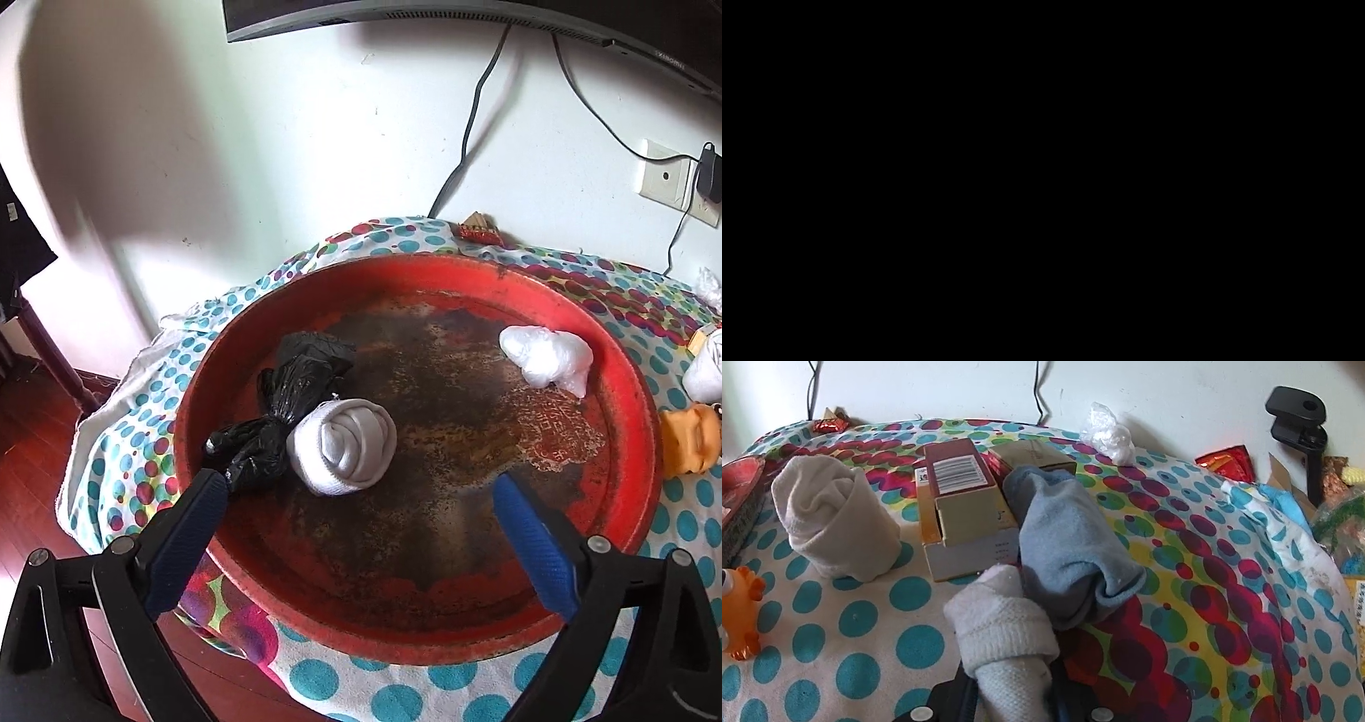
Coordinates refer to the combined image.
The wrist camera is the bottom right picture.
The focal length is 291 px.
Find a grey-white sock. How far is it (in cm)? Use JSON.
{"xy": [1003, 634], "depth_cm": 9.2}
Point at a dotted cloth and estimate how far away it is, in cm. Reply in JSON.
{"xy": [836, 634], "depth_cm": 13.5}
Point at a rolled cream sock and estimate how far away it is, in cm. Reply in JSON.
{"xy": [834, 523], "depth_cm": 11.8}
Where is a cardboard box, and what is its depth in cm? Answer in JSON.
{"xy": [958, 507], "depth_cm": 12.0}
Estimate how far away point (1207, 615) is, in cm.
14.7
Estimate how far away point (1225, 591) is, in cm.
15.9
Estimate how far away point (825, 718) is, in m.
0.105
